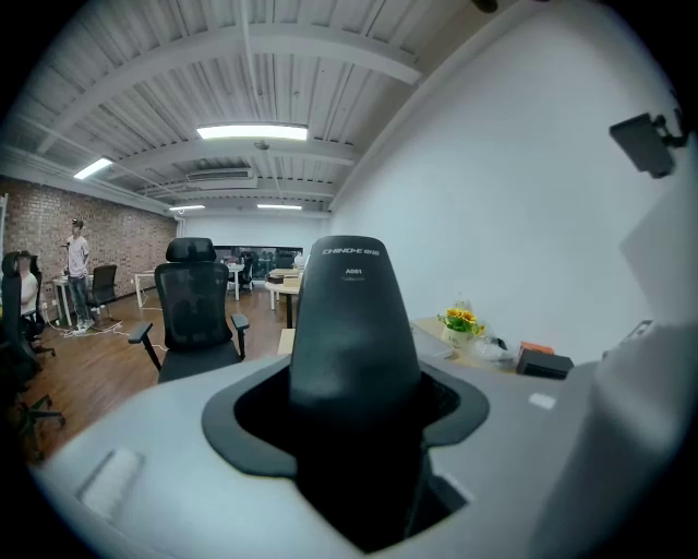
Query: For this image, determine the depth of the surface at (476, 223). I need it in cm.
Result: 77.7 cm.
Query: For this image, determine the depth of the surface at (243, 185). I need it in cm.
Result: 297.9 cm.
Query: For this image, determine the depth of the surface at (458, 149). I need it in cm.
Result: 80.7 cm.
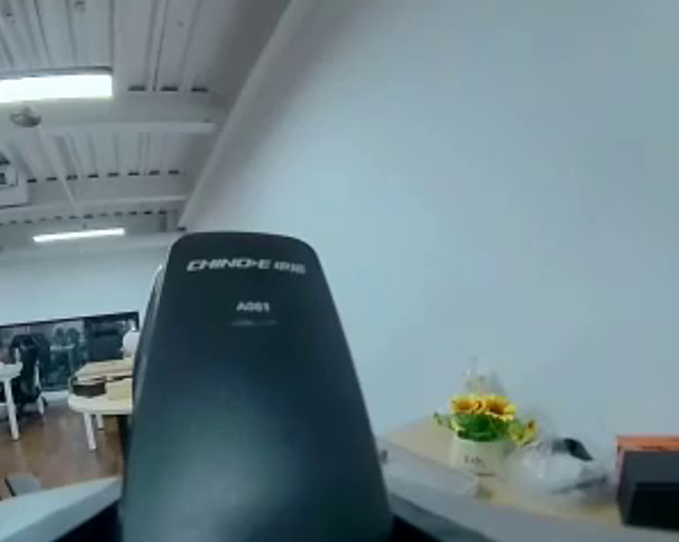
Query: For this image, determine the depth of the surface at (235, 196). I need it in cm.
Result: 276.2 cm.
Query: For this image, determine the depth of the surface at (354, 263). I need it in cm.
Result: 152.9 cm.
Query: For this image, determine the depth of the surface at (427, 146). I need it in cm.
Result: 116.2 cm.
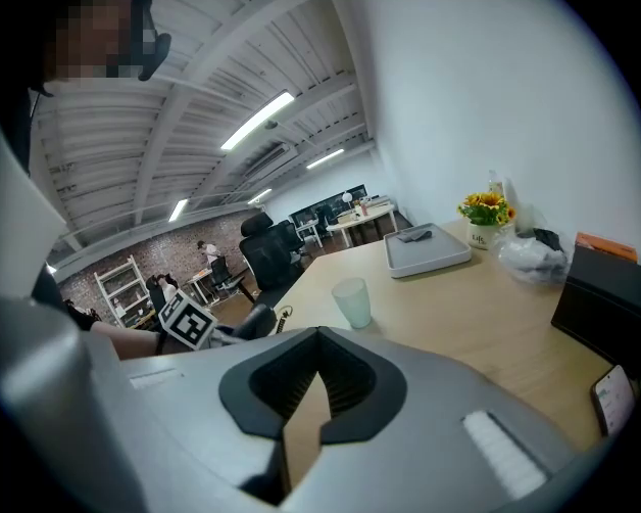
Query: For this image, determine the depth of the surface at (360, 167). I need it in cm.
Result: 419.8 cm.
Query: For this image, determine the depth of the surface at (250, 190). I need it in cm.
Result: 443.4 cm.
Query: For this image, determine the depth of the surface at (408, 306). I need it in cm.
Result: 32.3 cm.
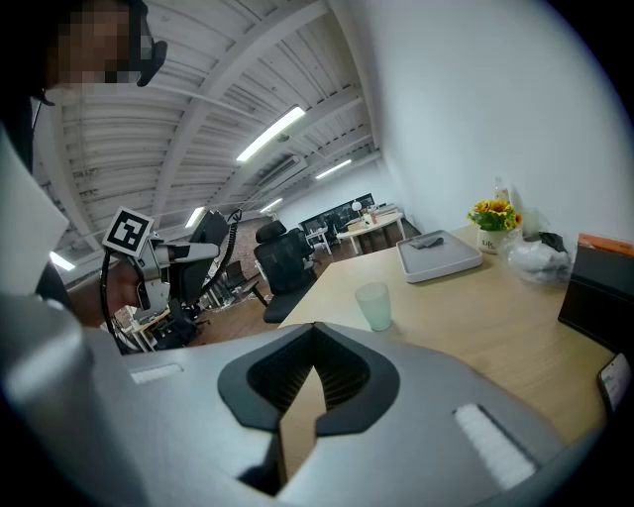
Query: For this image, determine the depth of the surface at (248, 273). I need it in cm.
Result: 502.0 cm.
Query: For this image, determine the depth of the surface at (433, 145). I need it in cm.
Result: 86.9 cm.
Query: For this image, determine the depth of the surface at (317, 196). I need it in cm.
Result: 485.9 cm.
